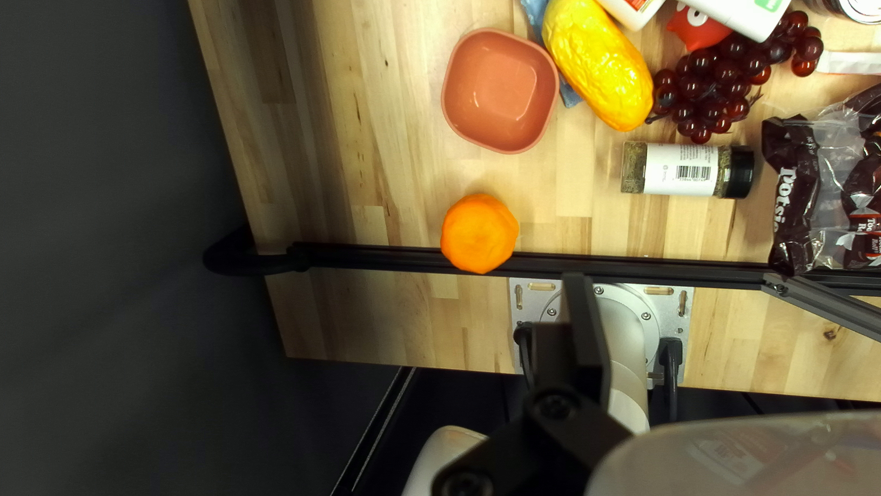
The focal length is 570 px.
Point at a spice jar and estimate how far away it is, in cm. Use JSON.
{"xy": [667, 169], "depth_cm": 47.3}
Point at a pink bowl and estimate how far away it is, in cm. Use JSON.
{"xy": [502, 73], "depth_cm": 48.9}
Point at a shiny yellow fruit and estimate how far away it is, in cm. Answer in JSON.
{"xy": [599, 61], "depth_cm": 43.7}
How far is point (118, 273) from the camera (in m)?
0.500
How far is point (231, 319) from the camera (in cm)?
64.5
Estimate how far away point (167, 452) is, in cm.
55.9
